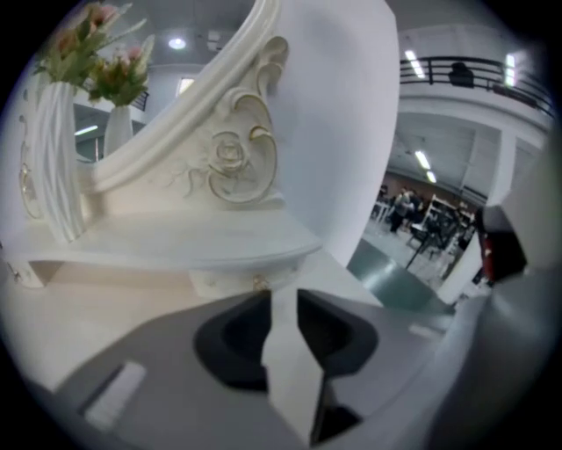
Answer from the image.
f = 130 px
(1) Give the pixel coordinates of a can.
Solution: This photo doesn't show any can.
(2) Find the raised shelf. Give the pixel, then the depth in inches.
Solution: column 176, row 235, 5.5 inches
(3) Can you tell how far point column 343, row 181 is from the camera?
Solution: The depth is 14.3 inches.
